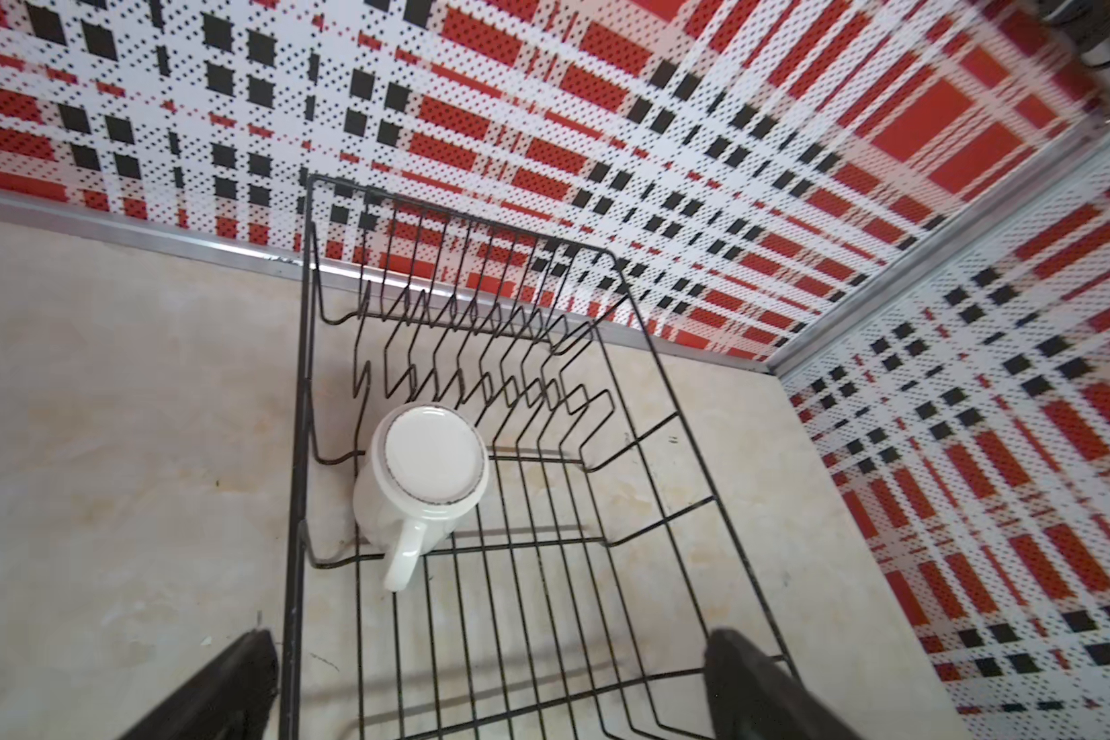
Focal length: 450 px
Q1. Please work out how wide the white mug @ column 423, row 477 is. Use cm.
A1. Approximately 7.0 centimetres.

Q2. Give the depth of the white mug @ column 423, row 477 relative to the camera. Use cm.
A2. Approximately 29.2 centimetres.

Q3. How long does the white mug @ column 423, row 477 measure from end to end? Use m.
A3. Approximately 0.102 metres.

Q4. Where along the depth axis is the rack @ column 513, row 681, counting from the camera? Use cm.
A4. Approximately 35.2 centimetres.

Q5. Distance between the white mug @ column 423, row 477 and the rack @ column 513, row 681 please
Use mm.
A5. Approximately 179 millimetres.

